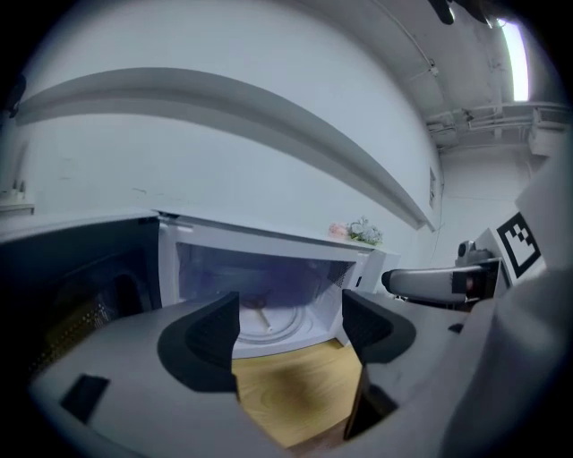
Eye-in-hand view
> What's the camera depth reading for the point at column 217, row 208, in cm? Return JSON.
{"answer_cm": 53}
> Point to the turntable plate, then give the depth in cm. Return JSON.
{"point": [269, 326], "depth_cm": 24}
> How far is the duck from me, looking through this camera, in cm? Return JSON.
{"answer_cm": null}
